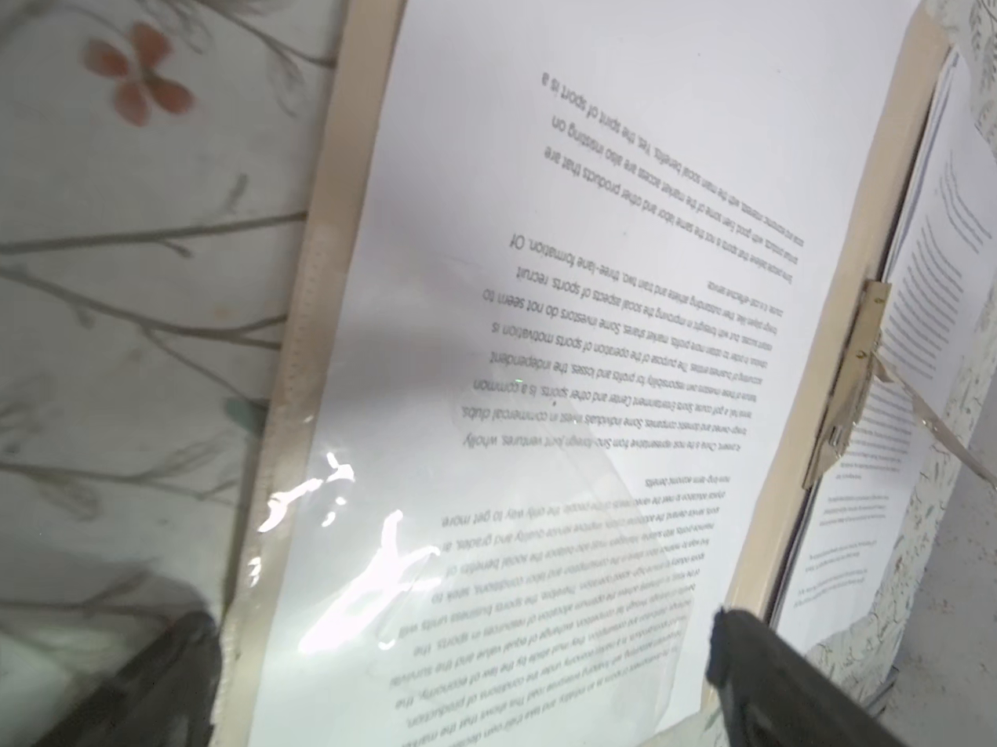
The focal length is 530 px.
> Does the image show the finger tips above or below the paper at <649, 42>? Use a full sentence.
In the image, the finger tips are below the paper at <649, 42>.
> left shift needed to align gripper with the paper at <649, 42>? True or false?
false
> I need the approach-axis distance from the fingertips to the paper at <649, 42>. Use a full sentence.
The paper at <649, 42> lies ahead of the gripper tips, along the gripper axis, by 8.5 cm.
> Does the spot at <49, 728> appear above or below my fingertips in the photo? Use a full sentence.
In the photo, the spot at <49, 728> is below the fingertips.
